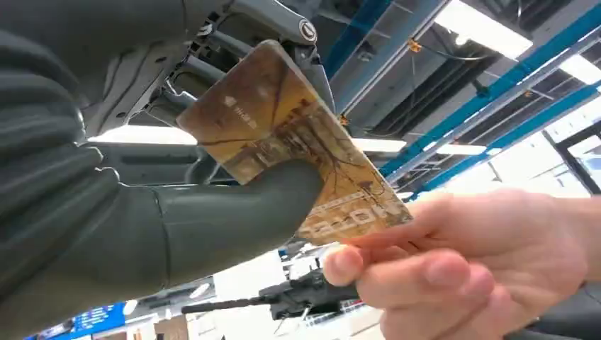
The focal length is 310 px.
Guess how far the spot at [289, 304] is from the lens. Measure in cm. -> The depth is 44.3 centimetres.
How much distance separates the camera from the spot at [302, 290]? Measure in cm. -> Estimated at 42.2 centimetres.
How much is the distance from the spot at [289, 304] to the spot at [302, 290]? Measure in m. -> They're about 0.040 metres apart.
